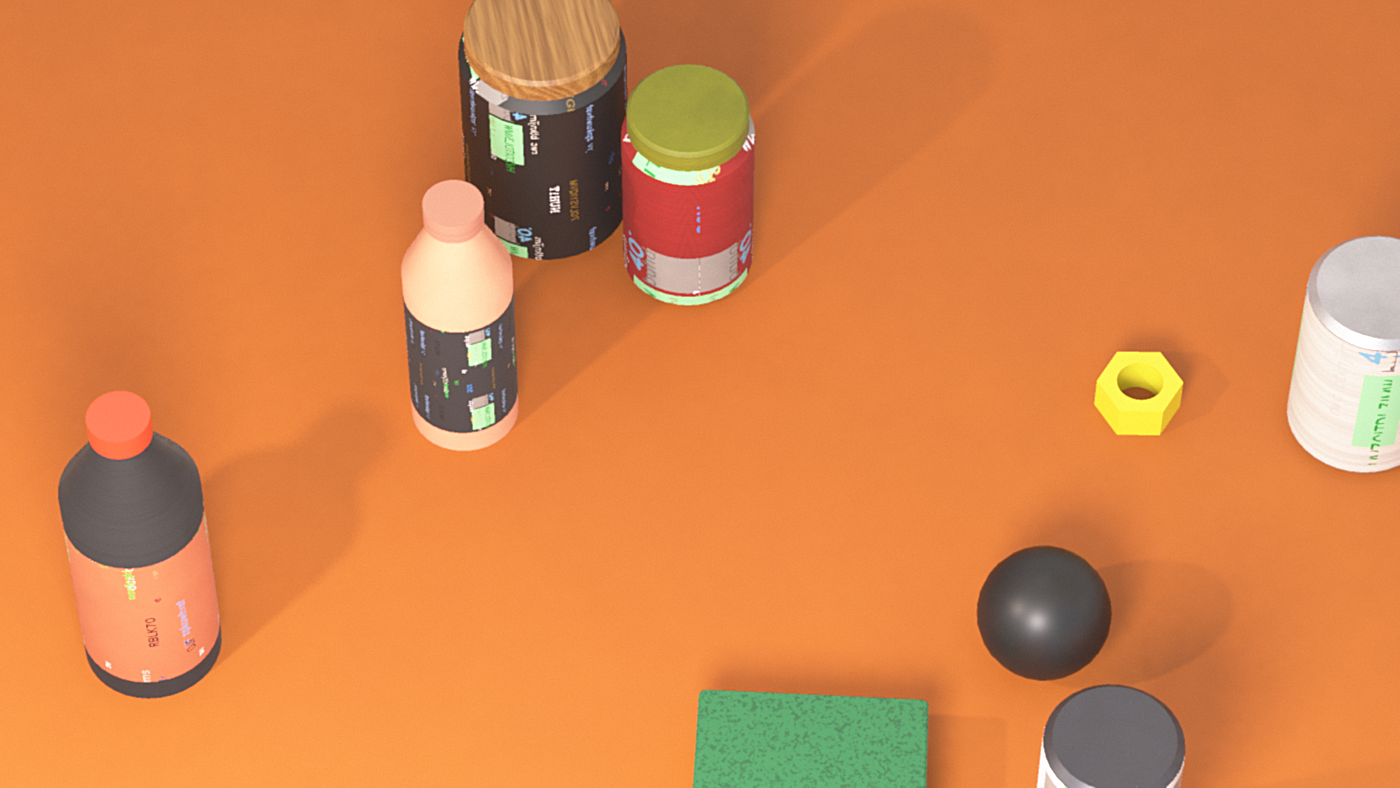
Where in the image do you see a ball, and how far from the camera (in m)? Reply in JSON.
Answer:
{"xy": [1044, 613], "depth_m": 2.302}

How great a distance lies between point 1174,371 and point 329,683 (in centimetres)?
46.7

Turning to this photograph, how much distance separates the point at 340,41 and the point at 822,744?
1.810ft

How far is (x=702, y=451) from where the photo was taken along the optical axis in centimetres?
243.7

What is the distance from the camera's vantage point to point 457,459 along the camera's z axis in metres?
2.434

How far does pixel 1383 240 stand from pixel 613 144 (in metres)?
0.401

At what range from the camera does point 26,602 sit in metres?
2.379

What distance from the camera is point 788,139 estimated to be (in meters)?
2.566

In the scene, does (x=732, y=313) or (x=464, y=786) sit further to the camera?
(x=732, y=313)

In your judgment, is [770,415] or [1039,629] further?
[770,415]

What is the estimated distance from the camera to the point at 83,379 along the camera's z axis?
2.465m

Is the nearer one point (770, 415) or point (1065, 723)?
point (1065, 723)

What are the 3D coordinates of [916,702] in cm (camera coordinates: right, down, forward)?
(10.5, 15.0, 229.8)

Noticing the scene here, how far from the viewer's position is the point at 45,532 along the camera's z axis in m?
2.405

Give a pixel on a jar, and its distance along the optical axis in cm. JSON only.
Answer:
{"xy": [544, 121], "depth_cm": 241.7}

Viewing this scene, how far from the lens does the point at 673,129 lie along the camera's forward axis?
240.6 cm

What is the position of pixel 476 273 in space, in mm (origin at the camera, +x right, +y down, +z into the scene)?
(-111, -60, 2338)

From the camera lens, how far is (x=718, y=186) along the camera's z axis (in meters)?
2.417

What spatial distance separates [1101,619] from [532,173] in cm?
38.6
